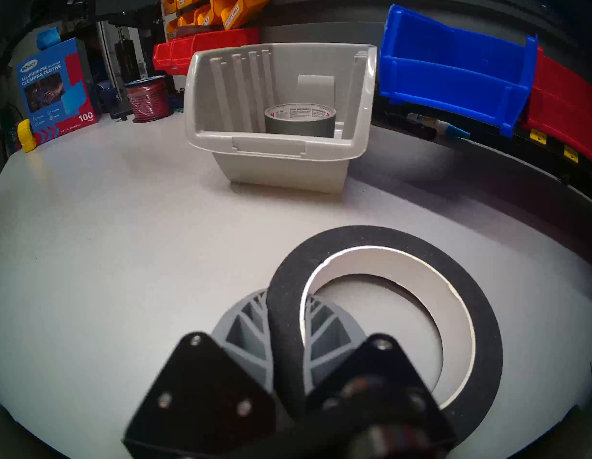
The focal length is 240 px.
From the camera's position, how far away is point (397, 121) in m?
0.40

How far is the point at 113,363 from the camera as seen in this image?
0.358 feet

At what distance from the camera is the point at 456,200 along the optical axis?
0.22 m

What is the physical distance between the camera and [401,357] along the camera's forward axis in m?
0.07

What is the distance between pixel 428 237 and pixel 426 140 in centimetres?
23.9

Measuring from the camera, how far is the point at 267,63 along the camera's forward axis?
29.2 cm

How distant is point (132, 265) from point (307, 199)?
0.525 ft

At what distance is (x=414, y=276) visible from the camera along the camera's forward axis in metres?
0.13

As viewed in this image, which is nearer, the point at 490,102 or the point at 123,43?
the point at 490,102

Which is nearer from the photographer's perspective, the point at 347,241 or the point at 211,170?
the point at 347,241

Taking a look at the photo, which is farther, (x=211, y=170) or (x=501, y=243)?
(x=211, y=170)

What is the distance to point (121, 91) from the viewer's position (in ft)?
2.02

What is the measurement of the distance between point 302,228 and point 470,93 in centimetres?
15.0

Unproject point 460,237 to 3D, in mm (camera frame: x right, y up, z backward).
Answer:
(136, -7, -184)

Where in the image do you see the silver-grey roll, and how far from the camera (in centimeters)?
(298, 121), 25.2 centimeters

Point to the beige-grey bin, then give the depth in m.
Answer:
[273, 148], 0.184 m

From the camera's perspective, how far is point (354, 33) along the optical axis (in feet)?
1.01

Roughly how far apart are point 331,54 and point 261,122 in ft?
0.47

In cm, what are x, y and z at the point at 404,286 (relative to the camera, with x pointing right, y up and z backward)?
(6.7, -3.5, -14.0)
